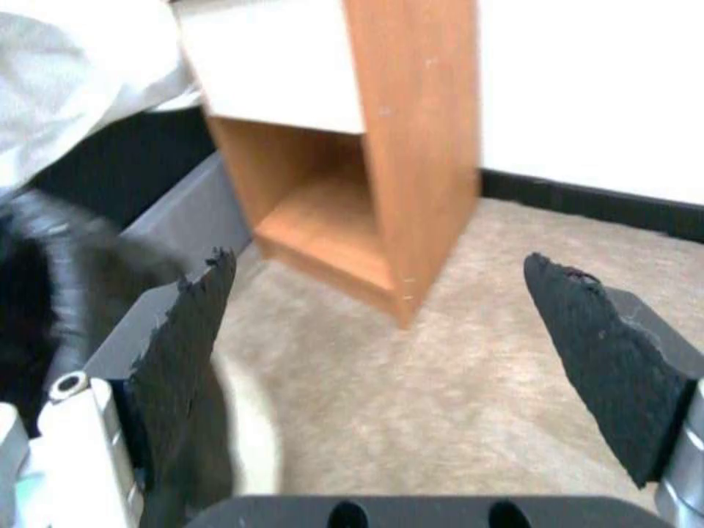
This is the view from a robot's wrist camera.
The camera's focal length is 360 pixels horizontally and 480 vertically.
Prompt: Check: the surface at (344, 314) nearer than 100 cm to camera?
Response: yes

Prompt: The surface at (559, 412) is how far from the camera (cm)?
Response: about 47 cm

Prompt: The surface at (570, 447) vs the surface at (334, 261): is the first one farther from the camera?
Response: no

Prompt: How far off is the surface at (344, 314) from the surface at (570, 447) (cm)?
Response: about 39 cm

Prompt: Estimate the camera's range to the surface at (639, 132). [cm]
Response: about 56 cm

